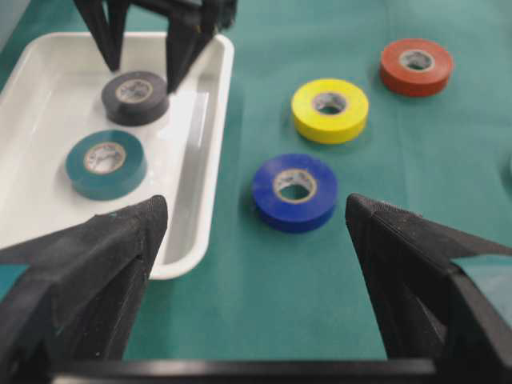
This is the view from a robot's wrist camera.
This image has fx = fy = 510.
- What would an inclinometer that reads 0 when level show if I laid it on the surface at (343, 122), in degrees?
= 2
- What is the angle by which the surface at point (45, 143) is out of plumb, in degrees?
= 89
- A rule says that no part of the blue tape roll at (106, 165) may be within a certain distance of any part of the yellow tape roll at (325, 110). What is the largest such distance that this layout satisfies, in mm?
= 146
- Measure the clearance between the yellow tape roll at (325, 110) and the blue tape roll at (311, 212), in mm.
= 34
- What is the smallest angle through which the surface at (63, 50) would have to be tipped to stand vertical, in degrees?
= 14
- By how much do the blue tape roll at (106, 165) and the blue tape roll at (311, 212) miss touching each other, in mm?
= 101
